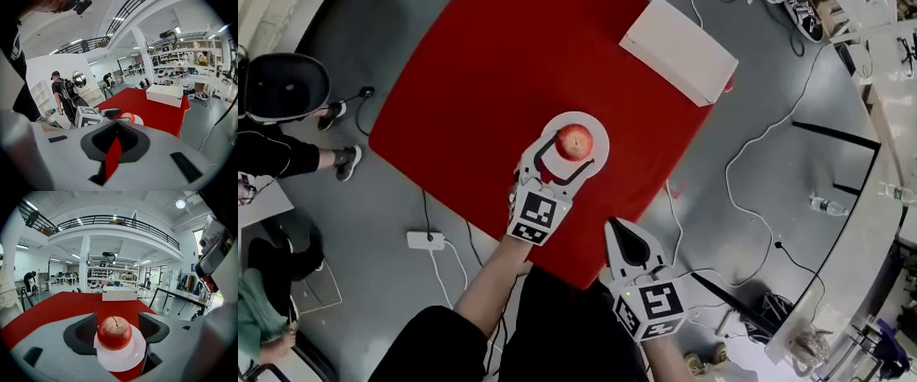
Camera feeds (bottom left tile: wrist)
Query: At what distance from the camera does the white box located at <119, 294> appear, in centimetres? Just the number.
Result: 37.3
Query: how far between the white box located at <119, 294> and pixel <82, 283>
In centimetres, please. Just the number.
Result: 200.9
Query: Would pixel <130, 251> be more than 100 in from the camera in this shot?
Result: Yes
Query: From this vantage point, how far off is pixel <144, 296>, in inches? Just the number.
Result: 132.5
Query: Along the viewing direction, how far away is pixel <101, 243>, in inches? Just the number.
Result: 100.6
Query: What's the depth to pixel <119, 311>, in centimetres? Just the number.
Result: 27.1
